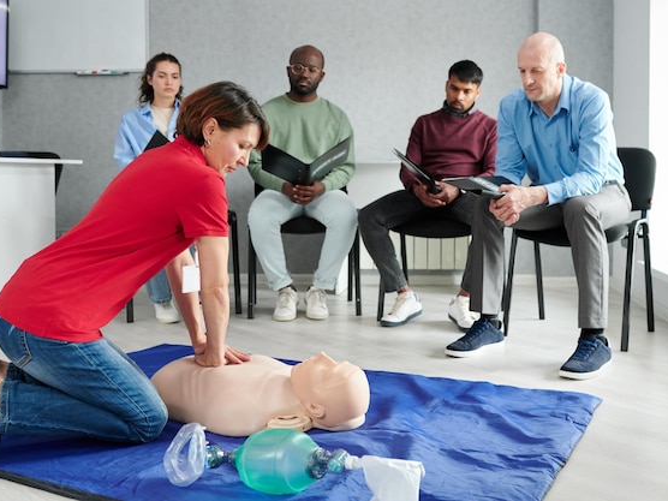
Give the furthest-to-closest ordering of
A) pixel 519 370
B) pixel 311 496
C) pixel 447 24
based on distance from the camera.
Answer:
1. pixel 447 24
2. pixel 519 370
3. pixel 311 496

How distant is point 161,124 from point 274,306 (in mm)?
1067

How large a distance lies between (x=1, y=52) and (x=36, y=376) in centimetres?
372

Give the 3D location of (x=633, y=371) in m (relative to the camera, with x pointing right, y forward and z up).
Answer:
(0.99, 2.71, -0.40)

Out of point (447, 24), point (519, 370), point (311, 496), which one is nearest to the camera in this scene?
point (311, 496)

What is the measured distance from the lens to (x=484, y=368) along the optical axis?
2763mm

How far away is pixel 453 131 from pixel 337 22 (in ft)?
5.00

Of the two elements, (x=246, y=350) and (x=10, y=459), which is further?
(x=246, y=350)

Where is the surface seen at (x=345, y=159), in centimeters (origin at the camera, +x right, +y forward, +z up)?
(5, 387, 44)

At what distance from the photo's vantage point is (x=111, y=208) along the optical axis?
180cm

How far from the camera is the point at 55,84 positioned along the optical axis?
5.10 metres

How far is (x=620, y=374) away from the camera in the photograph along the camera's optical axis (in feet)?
8.78

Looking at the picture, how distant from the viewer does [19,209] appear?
3.50 metres

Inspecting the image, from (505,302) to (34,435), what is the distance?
193 cm

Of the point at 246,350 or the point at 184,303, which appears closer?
the point at 184,303

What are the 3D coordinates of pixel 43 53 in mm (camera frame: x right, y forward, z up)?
(-1820, 5061, 1236)

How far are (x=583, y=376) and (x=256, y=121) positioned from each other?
1.40 metres

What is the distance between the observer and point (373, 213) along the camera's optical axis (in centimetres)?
364

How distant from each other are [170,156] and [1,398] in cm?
66

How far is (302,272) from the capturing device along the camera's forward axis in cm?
511

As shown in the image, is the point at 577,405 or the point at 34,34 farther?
the point at 34,34

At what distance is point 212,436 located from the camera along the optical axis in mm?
1954

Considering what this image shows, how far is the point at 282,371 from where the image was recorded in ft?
6.62
